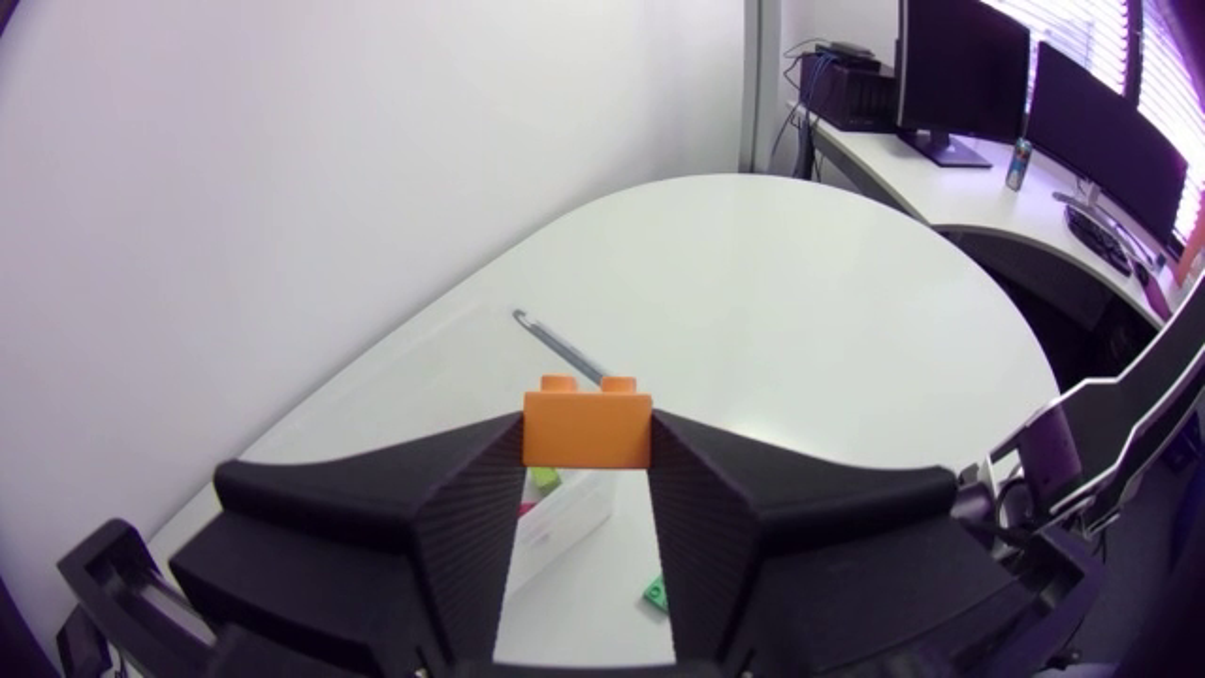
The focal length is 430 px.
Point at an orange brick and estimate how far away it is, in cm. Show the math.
Pixel: (588, 419)
Edge pixels: (587, 392), (587, 468)
Span in pixels = 468 - 392 = 76 px
True span ≈ 1.8 cm
Depth = focal length · true span / span in pixels = 430 · 1.8 / 76 = 10.2 cm
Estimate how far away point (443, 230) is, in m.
0.631
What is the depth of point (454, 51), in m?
0.500
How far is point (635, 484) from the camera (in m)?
0.401
